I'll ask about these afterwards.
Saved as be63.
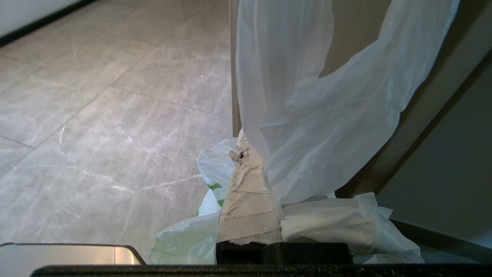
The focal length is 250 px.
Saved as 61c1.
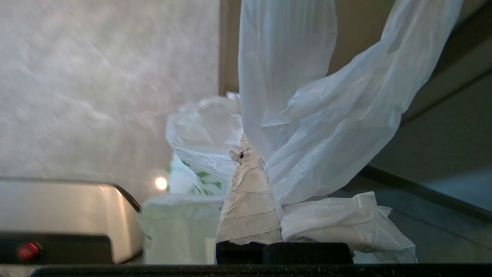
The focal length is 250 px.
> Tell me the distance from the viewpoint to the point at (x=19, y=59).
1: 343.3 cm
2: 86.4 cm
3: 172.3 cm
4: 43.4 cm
2
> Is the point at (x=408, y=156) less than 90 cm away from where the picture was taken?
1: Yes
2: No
1
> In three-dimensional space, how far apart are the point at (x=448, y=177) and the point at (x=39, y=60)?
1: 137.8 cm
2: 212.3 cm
1
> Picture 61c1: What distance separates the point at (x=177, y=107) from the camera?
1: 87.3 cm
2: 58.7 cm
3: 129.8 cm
1
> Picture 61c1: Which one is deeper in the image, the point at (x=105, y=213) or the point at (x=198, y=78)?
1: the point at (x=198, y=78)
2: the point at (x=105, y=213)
1
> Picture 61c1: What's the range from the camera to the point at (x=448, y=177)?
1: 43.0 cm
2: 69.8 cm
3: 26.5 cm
2
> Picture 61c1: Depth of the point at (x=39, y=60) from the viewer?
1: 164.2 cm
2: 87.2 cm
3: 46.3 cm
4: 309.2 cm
2
